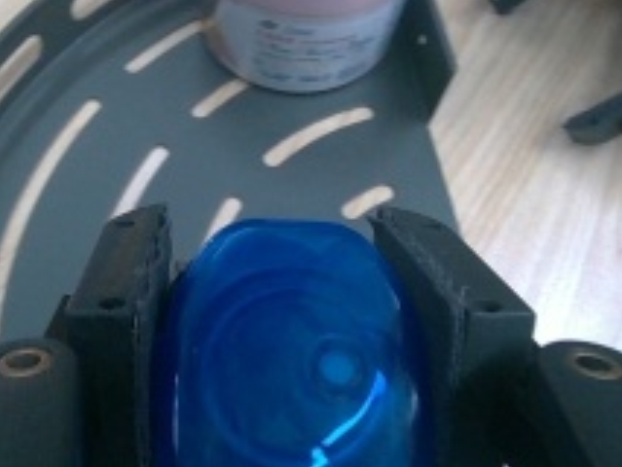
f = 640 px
### What's the depth of point x=287, y=322 in this frame (inches)?
Point x=287, y=322 sits about 3.4 inches away.

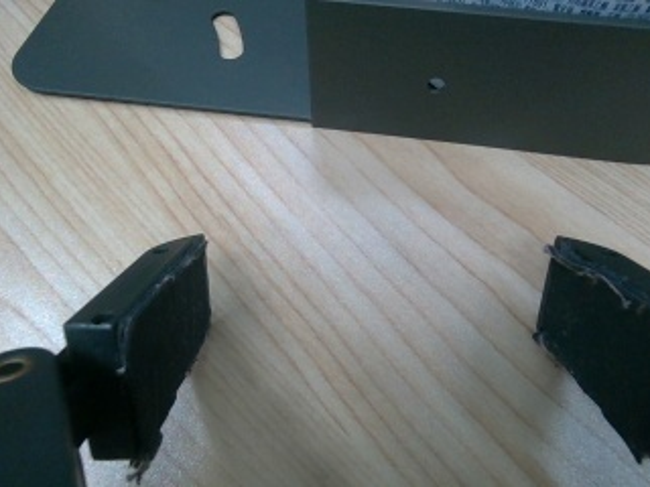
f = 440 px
### What's the depth of point x=273, y=151 in this frame (inches)?
Point x=273, y=151 sits about 5.0 inches away.

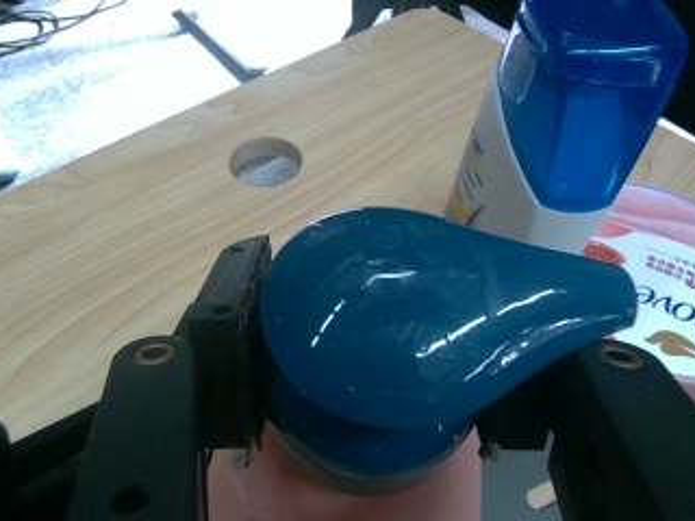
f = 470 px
### What's the depth of point x=61, y=157 in this frame (inches)?
Point x=61, y=157 sits about 45.0 inches away.

